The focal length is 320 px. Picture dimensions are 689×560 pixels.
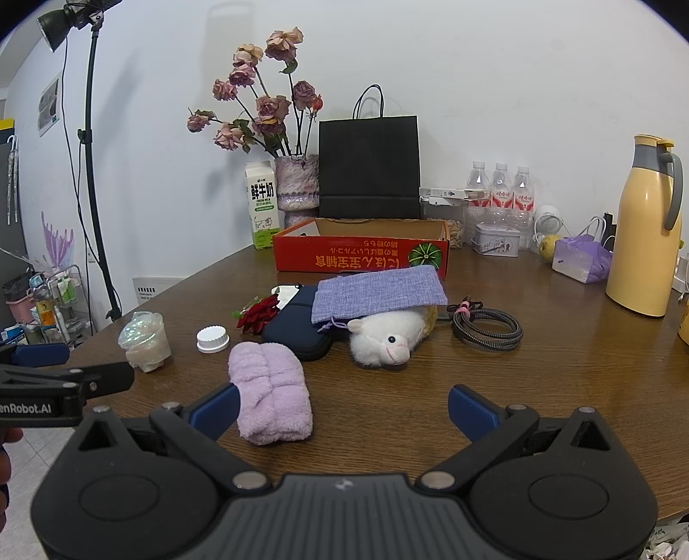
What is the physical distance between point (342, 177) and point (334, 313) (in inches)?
20.89

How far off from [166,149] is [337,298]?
3.453 feet

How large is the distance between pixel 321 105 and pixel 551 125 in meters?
0.61

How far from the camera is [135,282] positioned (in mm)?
1235

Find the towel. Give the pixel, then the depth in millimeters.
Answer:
(271, 396), 219 millimeters

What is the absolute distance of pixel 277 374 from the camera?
0.759ft

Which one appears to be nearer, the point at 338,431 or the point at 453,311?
the point at 338,431

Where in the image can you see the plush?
(383, 338)

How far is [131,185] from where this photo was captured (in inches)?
41.04

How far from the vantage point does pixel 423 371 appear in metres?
0.31

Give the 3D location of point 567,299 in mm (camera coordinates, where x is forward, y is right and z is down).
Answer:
(446, 375, -18)

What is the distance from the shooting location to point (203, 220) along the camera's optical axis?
1024 millimetres

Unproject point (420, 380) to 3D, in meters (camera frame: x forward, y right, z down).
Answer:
(0.294, 0.071, 0.066)

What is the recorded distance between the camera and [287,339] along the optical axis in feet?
1.06

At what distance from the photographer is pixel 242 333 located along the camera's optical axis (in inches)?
15.42

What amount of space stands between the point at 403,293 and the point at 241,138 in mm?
644

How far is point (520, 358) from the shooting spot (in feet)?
1.02

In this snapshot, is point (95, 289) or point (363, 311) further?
point (95, 289)

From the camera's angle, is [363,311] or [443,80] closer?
[363,311]
